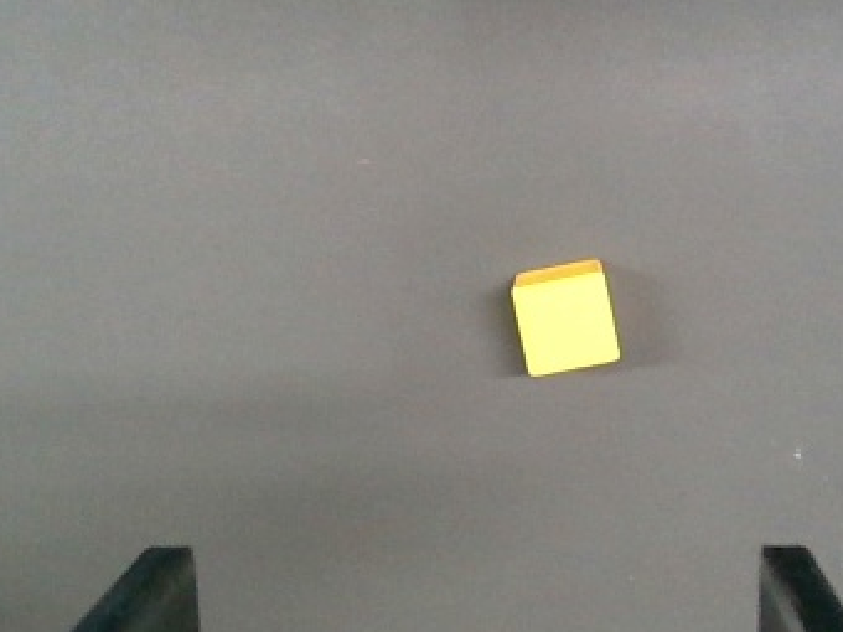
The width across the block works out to 55 millimeters.
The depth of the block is 520 millimeters.
